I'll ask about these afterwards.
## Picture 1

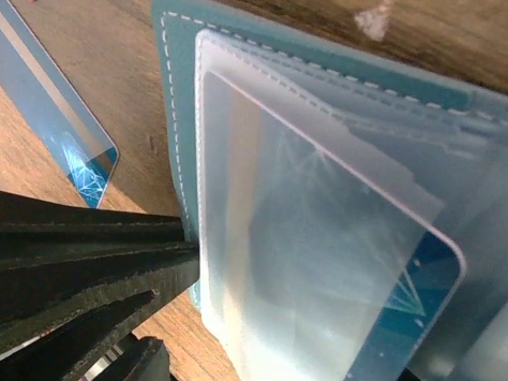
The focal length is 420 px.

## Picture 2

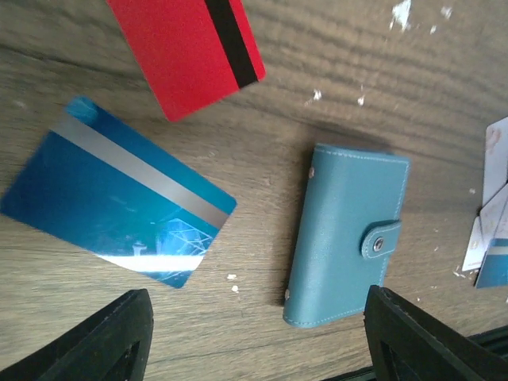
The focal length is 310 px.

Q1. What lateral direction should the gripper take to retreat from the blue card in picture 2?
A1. right

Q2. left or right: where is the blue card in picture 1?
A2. left

